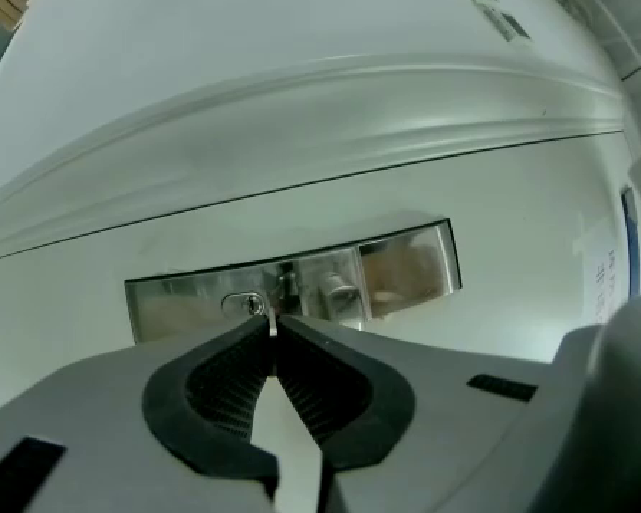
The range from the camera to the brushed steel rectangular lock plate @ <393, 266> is 18.8 cm.
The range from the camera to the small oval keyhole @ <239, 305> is 17.2 cm.
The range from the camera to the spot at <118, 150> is 13.7 cm.
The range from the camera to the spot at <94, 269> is 16.0 cm.
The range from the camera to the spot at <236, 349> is 8.2 cm.
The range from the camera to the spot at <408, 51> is 16.3 cm.
